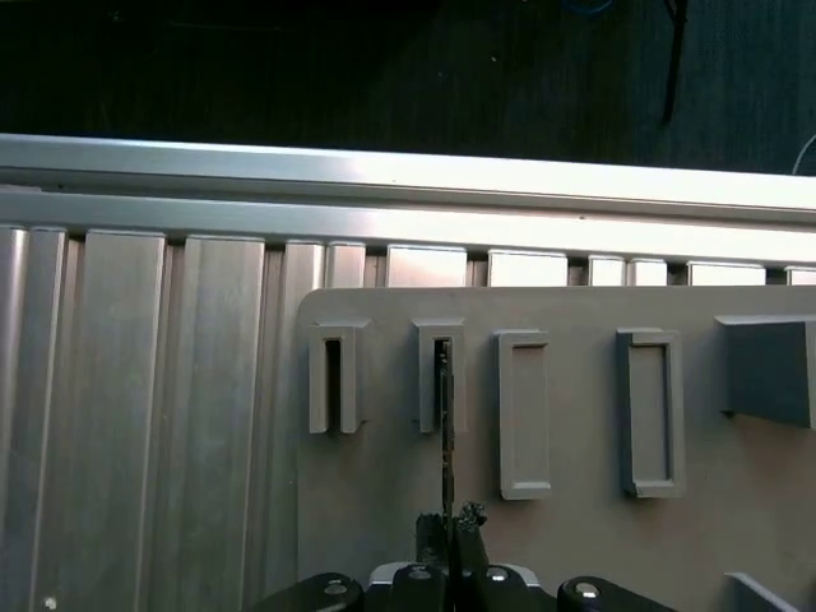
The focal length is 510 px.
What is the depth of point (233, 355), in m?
0.193
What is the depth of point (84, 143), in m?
0.194
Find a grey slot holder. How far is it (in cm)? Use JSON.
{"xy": [650, 360], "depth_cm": 18.0}
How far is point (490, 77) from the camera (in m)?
1.011
